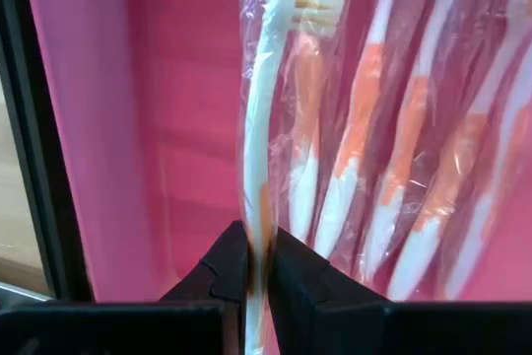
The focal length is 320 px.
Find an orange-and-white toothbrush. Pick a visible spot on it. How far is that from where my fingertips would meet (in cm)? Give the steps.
Where the fingertips would meet: pixel (255, 236), depth ≈ 11.0 cm
Orange-and-white toothbrush: pixel (457, 158), depth ≈ 14.2 cm
Ahead = object depth - fingertip depth = 14.2 - 11.0 = 3.2 cm
Right of the fingertips ≈ 9.4 cm
Down from the fingertips ≈ -2.9 cm
Distance = sqrt(ahead^2 + right^2 + down^2) = sqrt(3.2^2 + 9.4^2 + (-2.9)^2) = 10.3 cm
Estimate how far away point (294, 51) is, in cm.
13.5
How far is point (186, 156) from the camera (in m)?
0.18
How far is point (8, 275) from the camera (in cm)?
27.5
